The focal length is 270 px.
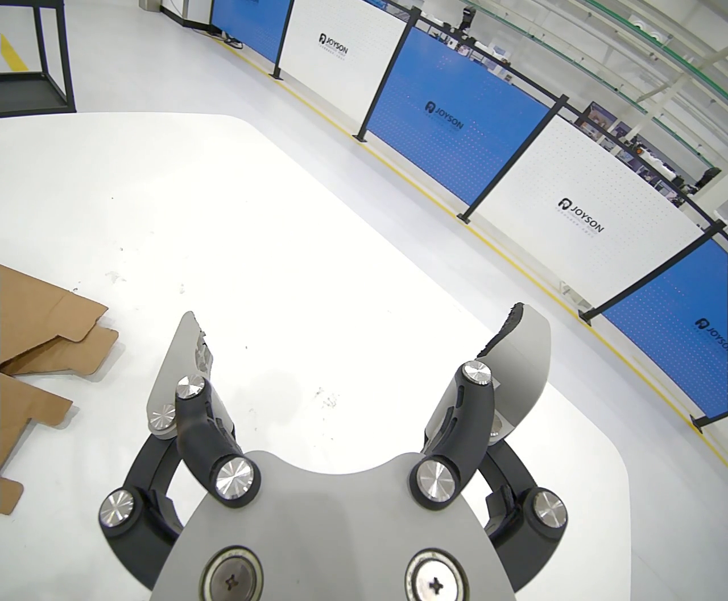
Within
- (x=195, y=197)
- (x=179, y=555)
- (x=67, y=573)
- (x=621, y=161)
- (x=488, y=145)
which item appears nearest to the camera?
(x=179, y=555)

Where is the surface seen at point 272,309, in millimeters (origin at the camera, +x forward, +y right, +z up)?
(318, -82, -13)

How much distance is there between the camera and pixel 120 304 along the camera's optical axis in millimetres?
259

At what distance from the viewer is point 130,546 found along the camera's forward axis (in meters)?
0.06

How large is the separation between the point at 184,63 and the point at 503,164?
3.07 metres

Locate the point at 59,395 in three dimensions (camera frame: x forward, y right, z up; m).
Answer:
(0.199, -0.210, -0.071)

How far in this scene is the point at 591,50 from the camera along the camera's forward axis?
3.16 meters

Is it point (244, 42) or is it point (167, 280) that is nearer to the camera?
point (167, 280)

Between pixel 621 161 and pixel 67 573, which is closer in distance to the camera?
pixel 67 573

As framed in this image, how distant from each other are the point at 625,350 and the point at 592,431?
9.369 ft

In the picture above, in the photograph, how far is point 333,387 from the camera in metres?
0.29

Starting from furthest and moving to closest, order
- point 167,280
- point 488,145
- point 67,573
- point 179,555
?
1. point 488,145
2. point 167,280
3. point 67,573
4. point 179,555

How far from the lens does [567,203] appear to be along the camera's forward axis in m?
2.11

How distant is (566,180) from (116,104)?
3.31 metres

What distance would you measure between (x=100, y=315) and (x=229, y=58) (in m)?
3.96

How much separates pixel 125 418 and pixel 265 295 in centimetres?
16.7

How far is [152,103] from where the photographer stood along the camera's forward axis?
1.84m

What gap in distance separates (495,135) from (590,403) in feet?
7.15

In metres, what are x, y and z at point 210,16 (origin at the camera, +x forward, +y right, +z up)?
(3.318, -1.706, 3.747)

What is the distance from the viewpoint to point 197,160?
17.26 inches

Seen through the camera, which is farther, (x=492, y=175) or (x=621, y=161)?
(x=492, y=175)

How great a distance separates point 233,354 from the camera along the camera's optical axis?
270 millimetres

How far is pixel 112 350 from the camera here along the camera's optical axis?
0.23 meters
